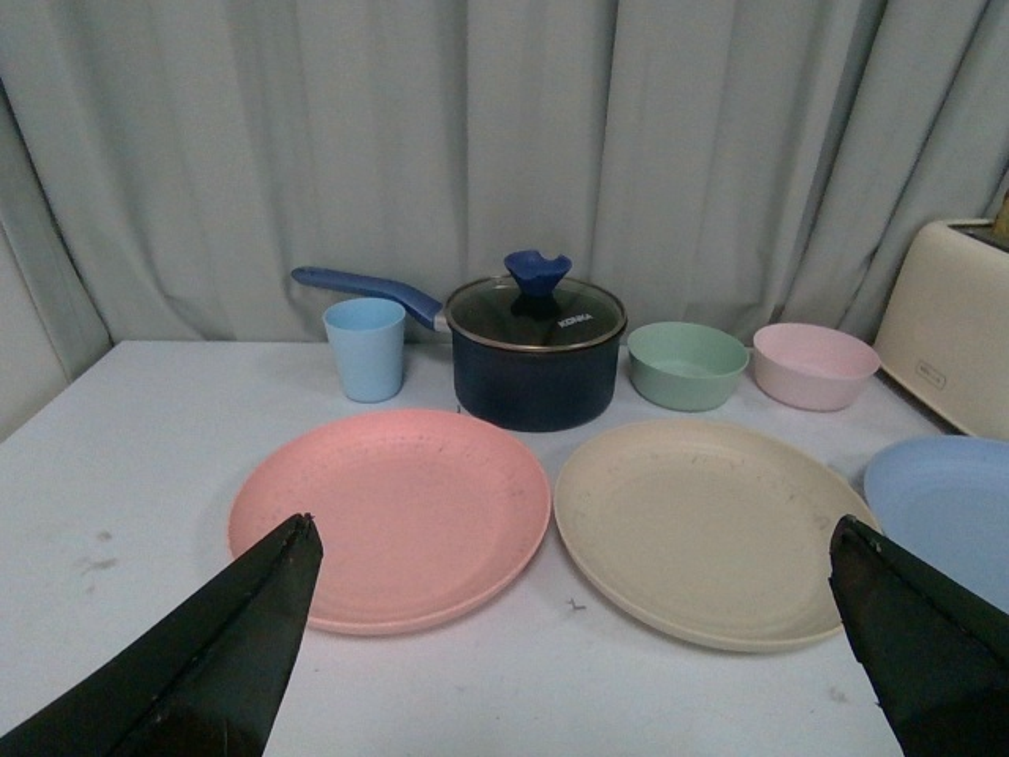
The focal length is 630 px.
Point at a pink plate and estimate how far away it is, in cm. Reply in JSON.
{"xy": [429, 500], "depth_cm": 49.1}
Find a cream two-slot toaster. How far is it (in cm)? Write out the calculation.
Position in the image: (943, 330)
Edges: (941, 223), (941, 415)
Size in pixels = 415 - 223 = 192 px
True size: about 18.7 cm
Depth = focal length * true size / size in pixels = 630 * 18.7 / 192 = 61.4 cm
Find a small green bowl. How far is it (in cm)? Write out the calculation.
Position in the image: (702, 382)
Edges: (631, 366), (744, 366)
Size in pixels = 744 - 631 = 113 px
True size: about 10.8 cm
Depth = focal length * true size / size in pixels = 630 * 10.8 / 113 = 60.2 cm
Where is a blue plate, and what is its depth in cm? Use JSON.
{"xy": [937, 489], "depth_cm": 51.1}
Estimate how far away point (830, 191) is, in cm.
62.0
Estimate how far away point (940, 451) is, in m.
0.524
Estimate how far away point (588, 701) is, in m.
0.350
